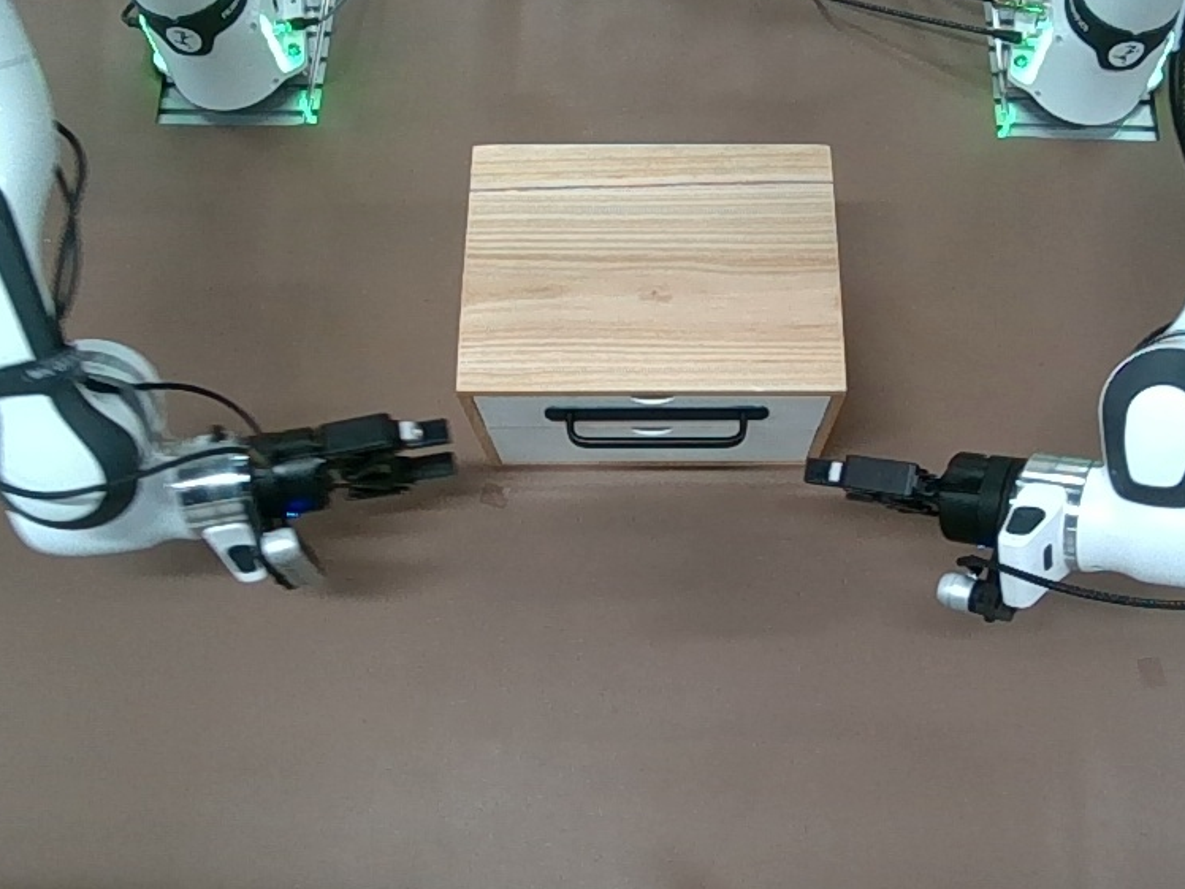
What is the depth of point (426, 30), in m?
1.309
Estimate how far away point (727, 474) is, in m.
1.115
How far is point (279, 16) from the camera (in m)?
1.281
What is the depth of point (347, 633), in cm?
106.2
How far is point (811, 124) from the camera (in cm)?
126.3
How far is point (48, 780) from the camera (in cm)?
101.4
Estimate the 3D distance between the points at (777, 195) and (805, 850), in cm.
62.7
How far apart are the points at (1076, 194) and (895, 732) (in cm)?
67.5
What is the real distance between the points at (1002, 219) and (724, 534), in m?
0.509
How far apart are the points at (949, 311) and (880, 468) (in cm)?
43.9
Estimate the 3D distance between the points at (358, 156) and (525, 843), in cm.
81.8
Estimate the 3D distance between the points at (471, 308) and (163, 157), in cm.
57.2
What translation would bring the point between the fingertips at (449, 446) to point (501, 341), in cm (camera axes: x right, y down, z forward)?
4.6, -9.4, 0.3
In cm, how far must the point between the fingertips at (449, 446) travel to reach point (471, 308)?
12.8
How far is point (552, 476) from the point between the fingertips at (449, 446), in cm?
20.7
